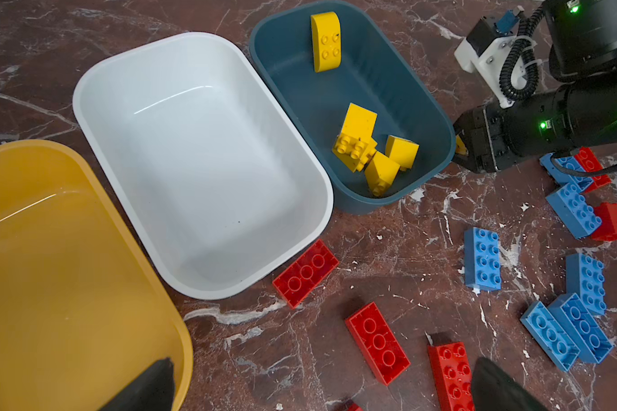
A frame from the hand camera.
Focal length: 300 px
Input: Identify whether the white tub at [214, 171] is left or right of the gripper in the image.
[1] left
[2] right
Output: 1
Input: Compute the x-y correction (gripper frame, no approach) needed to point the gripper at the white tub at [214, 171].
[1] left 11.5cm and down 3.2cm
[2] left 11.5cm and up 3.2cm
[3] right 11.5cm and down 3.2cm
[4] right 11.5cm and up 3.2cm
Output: 1
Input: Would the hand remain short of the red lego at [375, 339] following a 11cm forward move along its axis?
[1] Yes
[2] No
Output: 1
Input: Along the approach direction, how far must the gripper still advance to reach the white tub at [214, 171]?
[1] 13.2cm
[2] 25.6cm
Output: 2
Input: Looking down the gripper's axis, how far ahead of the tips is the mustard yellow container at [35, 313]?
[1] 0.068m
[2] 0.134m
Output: 2
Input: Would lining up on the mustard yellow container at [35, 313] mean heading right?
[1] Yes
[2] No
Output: 2
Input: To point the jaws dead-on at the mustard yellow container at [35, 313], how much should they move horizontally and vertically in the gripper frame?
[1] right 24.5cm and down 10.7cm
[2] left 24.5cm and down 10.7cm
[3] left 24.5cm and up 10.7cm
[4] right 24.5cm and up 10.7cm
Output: 2
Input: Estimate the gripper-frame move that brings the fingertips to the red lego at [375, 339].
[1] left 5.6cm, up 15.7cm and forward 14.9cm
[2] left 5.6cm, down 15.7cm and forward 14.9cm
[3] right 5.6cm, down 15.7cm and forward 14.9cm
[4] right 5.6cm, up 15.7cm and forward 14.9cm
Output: 3
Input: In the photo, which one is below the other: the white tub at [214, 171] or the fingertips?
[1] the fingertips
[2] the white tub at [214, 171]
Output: 1
